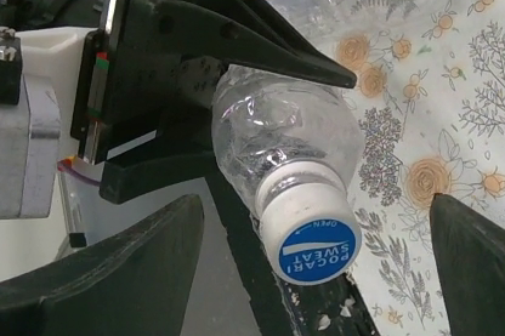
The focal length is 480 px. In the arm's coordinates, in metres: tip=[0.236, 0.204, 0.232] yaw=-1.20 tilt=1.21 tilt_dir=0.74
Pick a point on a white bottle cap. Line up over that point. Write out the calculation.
White bottle cap: at (311, 233)
Where the gripper would land: (316, 203)
Gap right in the picture ≈ 0.004 m
Gap up in the picture ≈ -0.009 m
Picture right, in the arm's axes = (cos(yaw), sin(yaw)) = (cos(-1.20), sin(-1.20)) = (0.362, -0.932)
Picture up, in the arm's axes = (-sin(yaw), cos(yaw)) = (0.932, 0.362)
Move = gap right × picture right + gap up × picture up = 0.004 × (0.362, -0.932) + (-0.009) × (0.932, 0.362) = (-0.007, -0.007) m
New position = tip + move = (0.236, 0.204) + (-0.007, -0.007) = (0.229, 0.197) m
Length of the move = √((-0.007)² + (-0.007)²) = 0.010 m
Lined up before moving (within 0.02 m)? 0.010 < 0.02, so yes
